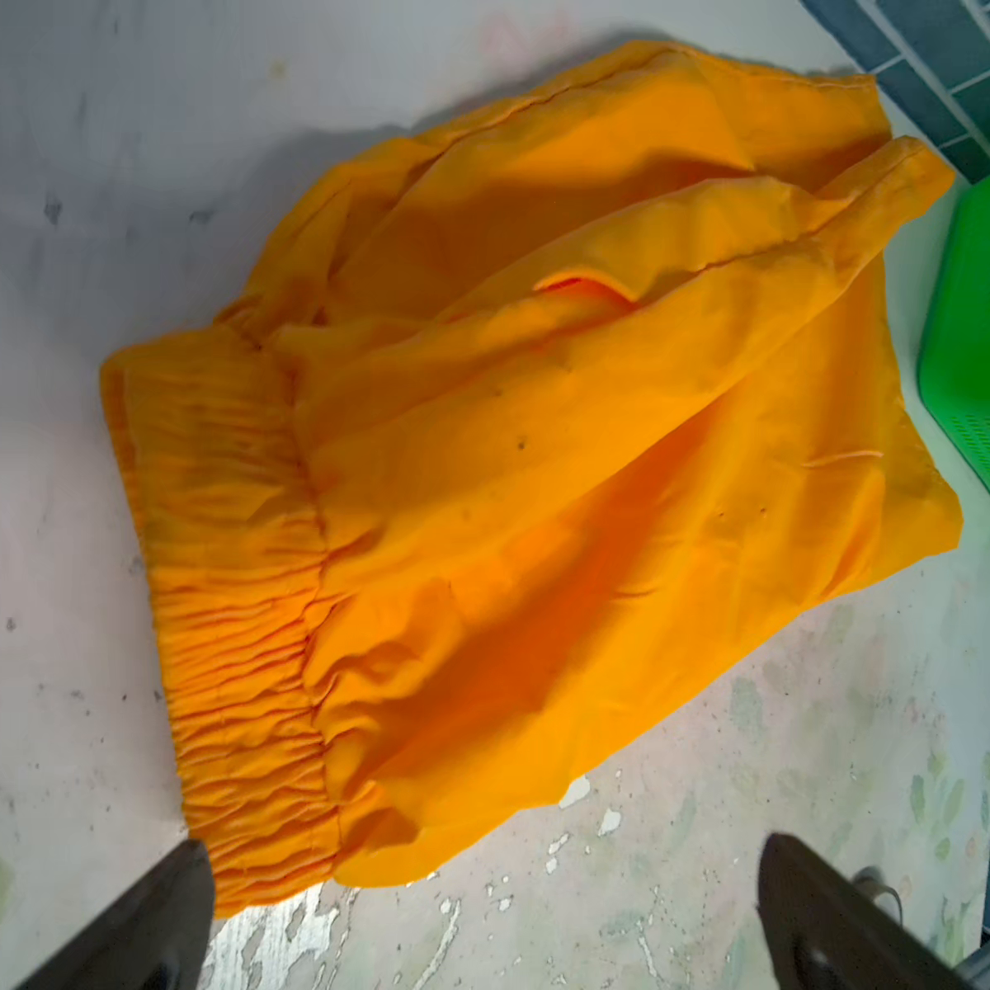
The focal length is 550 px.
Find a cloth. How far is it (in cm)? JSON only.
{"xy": [528, 445], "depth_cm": 17.4}
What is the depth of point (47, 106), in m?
0.170
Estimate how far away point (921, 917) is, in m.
0.562
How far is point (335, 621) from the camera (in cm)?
17.8
